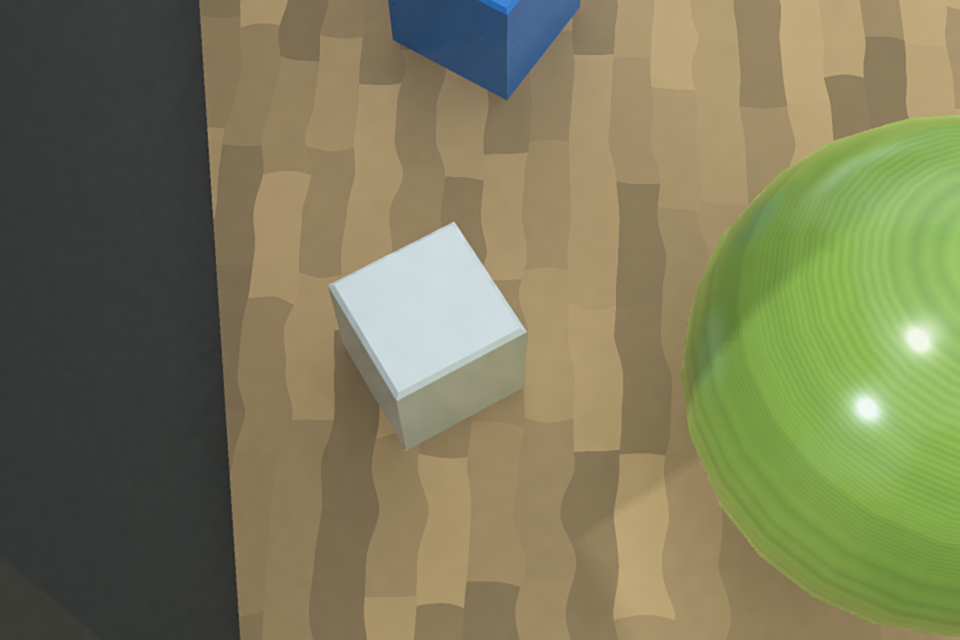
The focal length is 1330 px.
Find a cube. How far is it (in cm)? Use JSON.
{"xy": [430, 334], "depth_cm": 23.1}
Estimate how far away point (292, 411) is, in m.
0.25
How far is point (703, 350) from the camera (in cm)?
20.4
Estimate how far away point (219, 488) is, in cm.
23.4
